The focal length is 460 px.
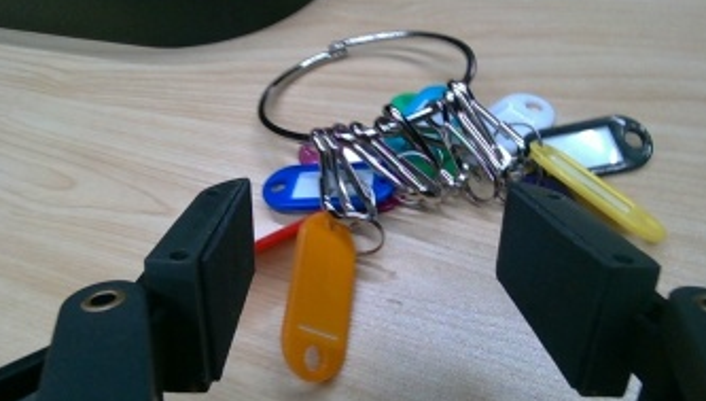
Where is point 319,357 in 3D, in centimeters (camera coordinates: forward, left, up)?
(12.4, 0.9, -4.2)

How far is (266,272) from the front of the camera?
15.0 cm

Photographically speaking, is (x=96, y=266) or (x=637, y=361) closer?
(x=637, y=361)

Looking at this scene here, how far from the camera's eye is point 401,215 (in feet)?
0.524

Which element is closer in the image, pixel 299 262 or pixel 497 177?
pixel 299 262

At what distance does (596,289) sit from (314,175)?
0.110 metres

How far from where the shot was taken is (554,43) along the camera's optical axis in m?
0.214

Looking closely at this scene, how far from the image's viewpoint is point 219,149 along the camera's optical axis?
0.188m

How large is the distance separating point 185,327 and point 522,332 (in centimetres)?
9.7

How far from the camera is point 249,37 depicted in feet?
0.791

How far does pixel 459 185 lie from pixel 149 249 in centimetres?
10.9

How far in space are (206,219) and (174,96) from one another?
0.153 metres

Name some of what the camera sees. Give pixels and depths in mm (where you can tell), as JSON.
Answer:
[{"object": "ring", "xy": [367, 75]}, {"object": "orange tag", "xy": [319, 283], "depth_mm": 128}]

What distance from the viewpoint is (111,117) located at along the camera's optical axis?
0.208 meters

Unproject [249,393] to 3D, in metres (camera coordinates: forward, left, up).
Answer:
(0.126, 0.029, -0.053)

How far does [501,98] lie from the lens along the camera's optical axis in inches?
7.60

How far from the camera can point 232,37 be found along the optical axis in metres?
0.240

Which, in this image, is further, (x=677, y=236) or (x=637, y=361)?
(x=677, y=236)
